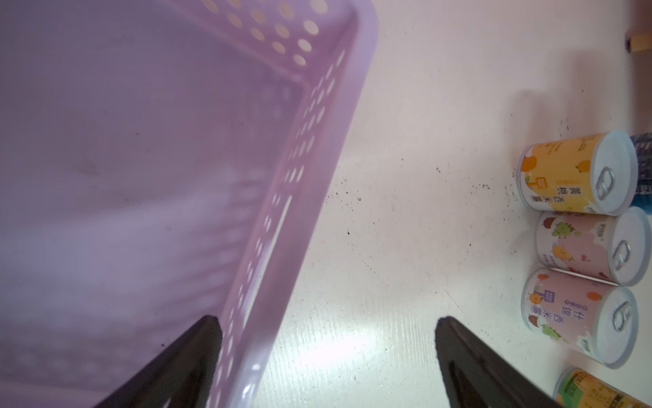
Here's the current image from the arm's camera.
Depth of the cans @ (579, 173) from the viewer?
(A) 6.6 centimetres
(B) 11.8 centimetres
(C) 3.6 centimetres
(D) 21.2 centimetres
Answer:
D
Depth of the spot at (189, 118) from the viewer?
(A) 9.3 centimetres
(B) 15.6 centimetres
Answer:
B
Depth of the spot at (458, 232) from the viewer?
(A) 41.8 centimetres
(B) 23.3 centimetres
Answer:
B
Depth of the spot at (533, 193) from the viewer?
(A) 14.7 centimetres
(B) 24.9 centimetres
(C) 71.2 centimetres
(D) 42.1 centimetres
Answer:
B
